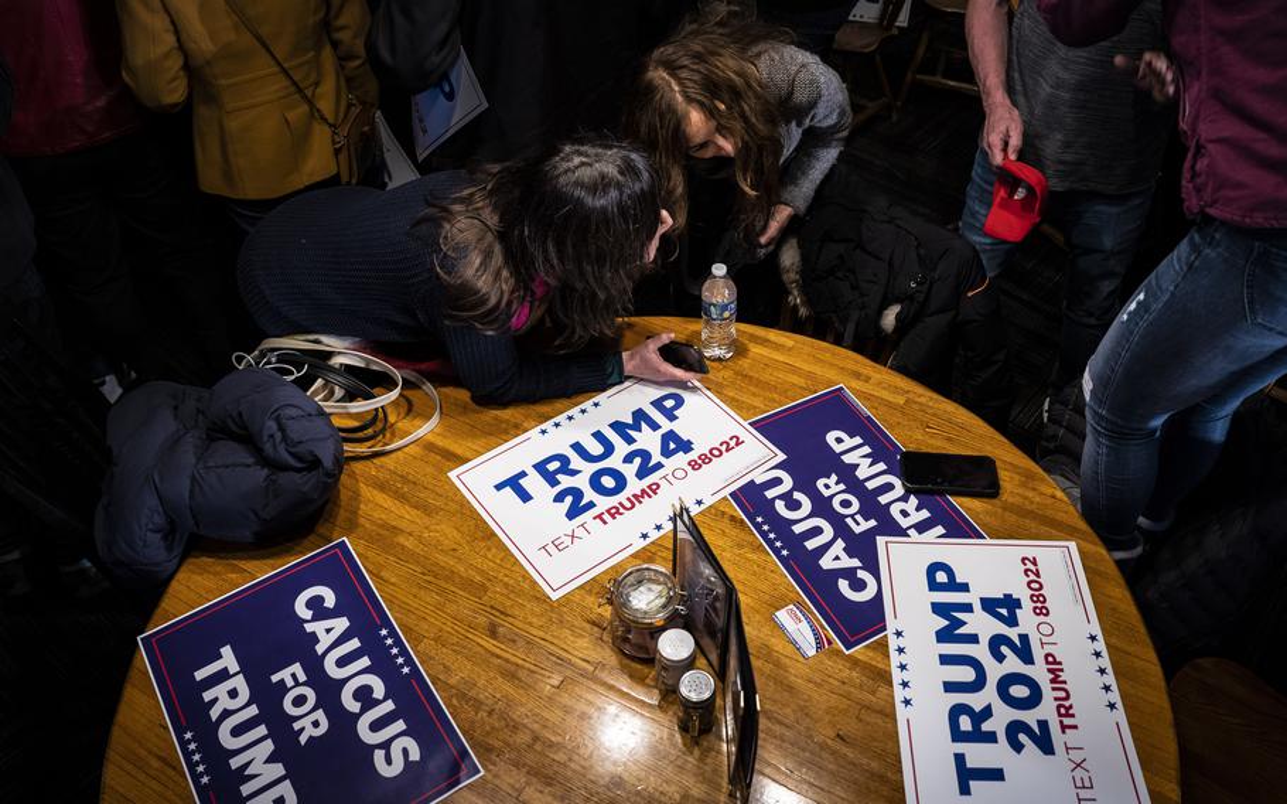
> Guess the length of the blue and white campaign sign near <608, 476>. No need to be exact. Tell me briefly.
About 0.4 m.
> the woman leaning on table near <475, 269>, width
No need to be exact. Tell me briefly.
Around 0.4 m across.
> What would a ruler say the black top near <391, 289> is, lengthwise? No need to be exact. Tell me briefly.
It comes to about 0.6 m.
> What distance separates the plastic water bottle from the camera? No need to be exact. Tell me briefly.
Maybe 2.0 m.
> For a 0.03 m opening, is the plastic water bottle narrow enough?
no
